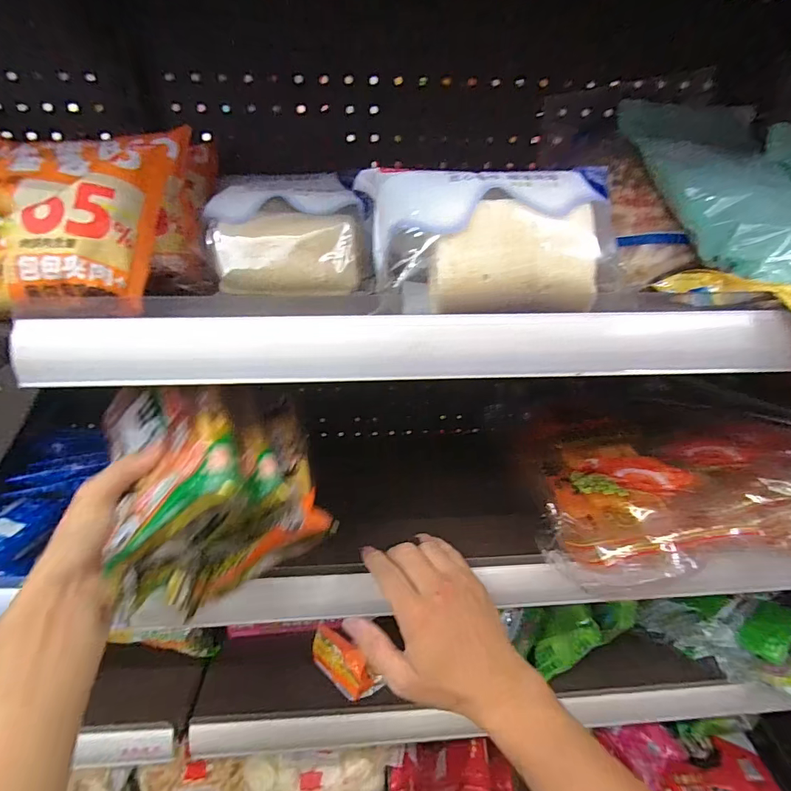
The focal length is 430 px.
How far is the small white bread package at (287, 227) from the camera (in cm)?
35.7
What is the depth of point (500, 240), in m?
0.261
